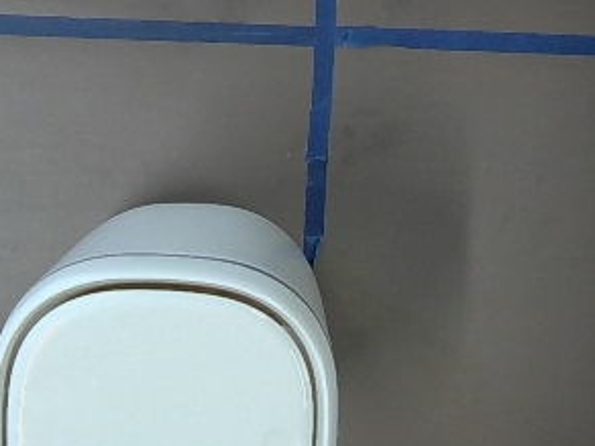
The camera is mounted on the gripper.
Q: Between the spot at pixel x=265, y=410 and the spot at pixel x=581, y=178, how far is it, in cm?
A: 21.3 centimeters.
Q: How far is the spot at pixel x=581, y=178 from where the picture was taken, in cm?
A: 47.0 centimeters.
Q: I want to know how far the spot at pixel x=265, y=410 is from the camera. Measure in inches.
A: 14.0 inches.
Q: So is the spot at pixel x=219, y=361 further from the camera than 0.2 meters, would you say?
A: Yep.
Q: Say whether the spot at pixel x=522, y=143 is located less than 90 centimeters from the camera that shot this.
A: Yep.
